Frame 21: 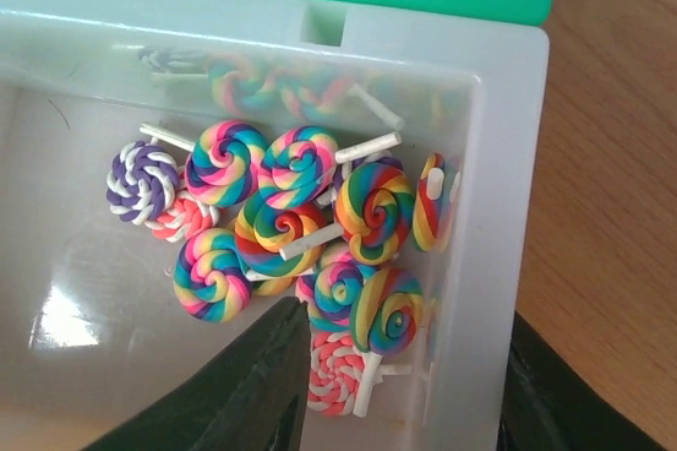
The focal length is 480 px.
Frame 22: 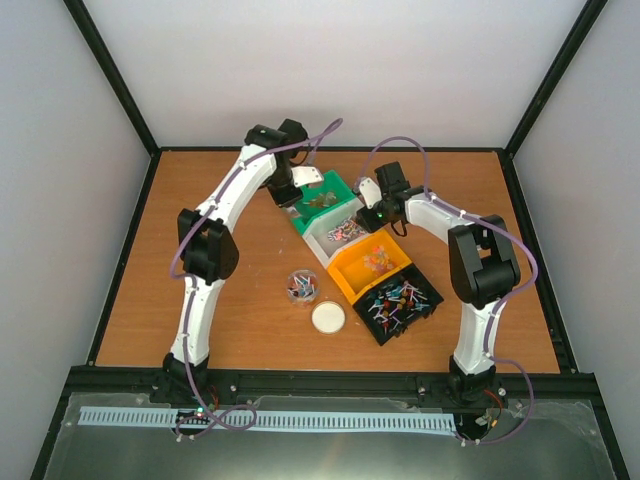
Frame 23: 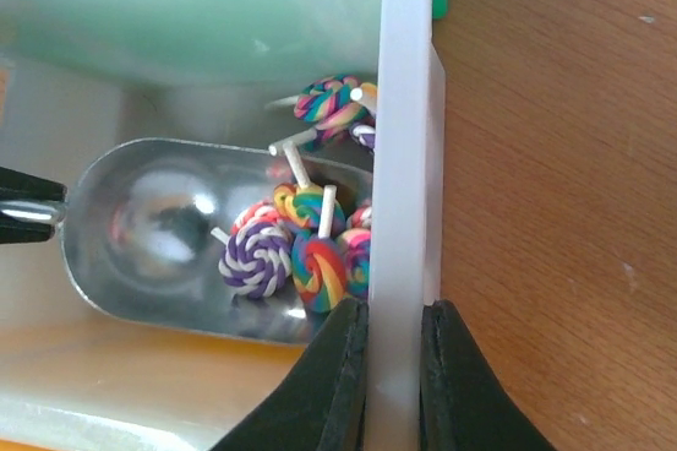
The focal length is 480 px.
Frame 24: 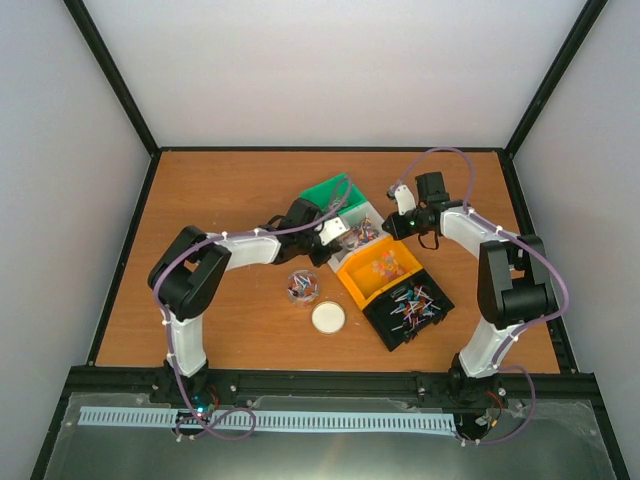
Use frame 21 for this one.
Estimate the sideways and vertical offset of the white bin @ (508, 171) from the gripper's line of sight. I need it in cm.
right by 1.8, up by 3.5
